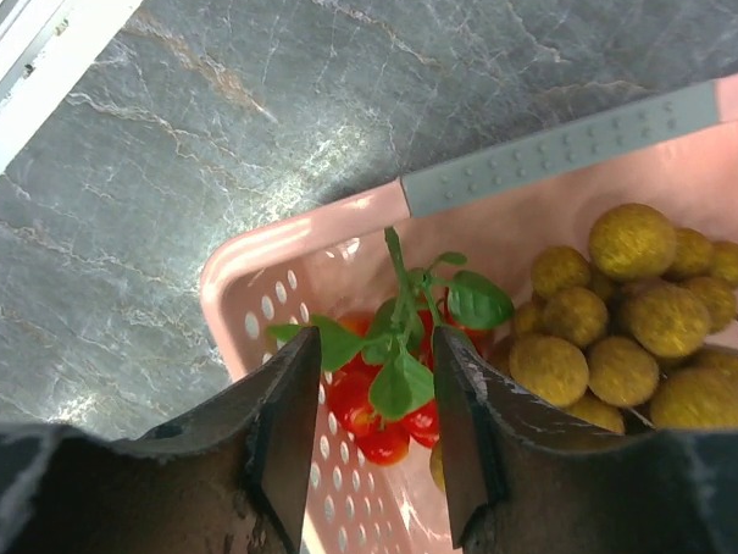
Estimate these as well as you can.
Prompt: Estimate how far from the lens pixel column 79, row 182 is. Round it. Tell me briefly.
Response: I'd say 21cm.

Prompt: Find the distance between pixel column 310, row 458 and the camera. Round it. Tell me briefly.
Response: Pixel column 310, row 458 sits about 12cm away.

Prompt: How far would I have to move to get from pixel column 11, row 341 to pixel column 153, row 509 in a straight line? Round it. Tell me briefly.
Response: Close to 25cm.

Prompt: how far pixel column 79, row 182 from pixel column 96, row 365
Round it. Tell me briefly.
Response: That's roughly 9cm.

